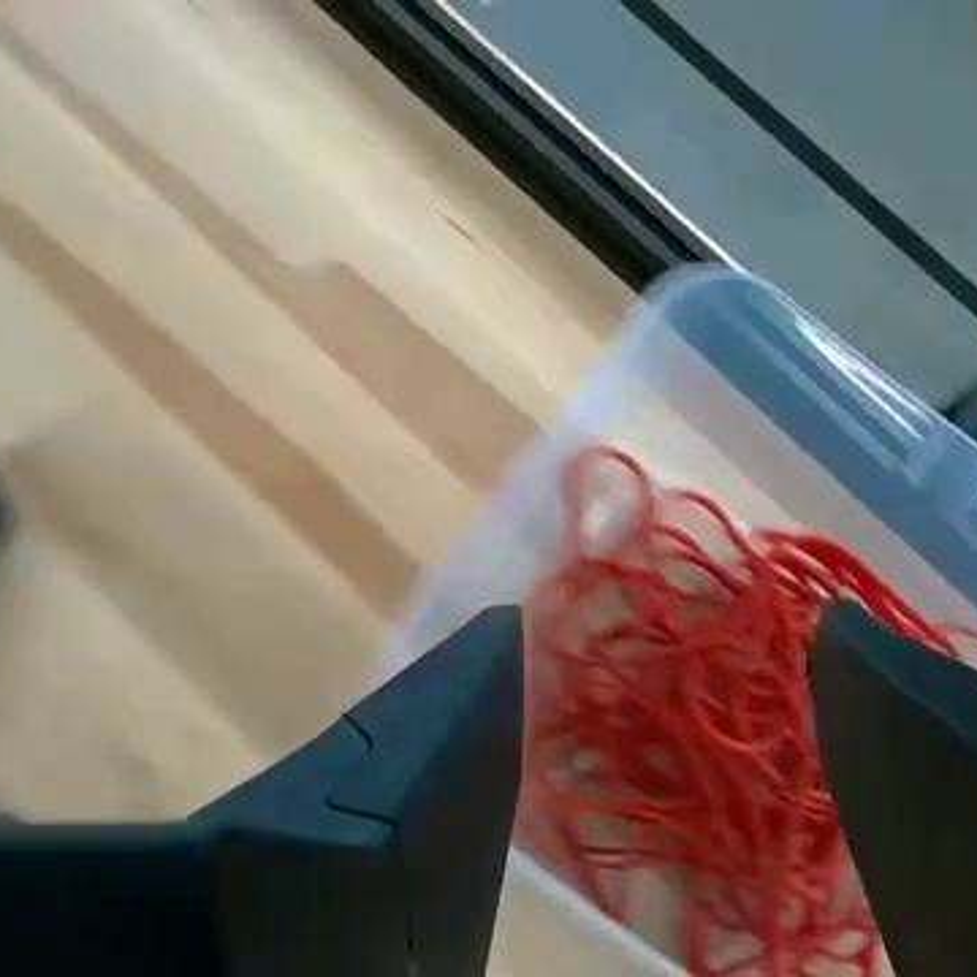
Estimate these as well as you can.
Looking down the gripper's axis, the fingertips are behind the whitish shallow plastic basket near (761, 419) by 19.1 centimetres.
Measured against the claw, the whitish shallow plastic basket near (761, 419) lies right.
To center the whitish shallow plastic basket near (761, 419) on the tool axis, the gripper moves 4.5 centimetres to the right and 2.7 centimetres down.
